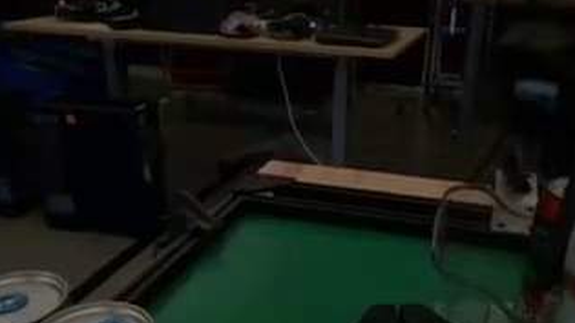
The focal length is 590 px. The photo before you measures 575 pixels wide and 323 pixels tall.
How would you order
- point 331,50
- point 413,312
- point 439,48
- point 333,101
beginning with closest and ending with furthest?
point 413,312 → point 331,50 → point 333,101 → point 439,48

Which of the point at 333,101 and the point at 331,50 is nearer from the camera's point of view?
the point at 331,50

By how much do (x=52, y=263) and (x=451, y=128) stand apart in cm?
228.6

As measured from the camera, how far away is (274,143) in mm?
3121

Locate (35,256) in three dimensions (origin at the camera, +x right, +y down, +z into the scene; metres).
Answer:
(-0.966, 0.370, 2.326)

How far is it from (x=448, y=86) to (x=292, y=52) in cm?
148.4

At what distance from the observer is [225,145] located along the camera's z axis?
3.268m

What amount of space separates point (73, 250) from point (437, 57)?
7.194ft

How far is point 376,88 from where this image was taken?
3.763 m

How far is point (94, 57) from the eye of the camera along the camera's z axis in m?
2.997

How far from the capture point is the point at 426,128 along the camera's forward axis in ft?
11.440

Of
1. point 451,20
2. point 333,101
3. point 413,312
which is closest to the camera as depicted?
point 413,312

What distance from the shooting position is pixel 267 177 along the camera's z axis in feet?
2.502

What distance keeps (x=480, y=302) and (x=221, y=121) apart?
316.6 cm

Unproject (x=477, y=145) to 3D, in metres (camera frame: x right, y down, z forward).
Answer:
(1.031, -0.089, 3.160)

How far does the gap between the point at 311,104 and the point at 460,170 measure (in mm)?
798

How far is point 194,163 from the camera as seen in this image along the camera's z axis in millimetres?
3054

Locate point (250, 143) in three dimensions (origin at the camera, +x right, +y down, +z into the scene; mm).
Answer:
(-192, -93, 3286)

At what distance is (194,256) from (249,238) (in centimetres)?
6.6

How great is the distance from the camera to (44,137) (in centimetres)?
252.1

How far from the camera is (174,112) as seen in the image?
3.666 metres

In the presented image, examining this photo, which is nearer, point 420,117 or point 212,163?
point 212,163

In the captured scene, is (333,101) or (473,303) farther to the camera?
(333,101)
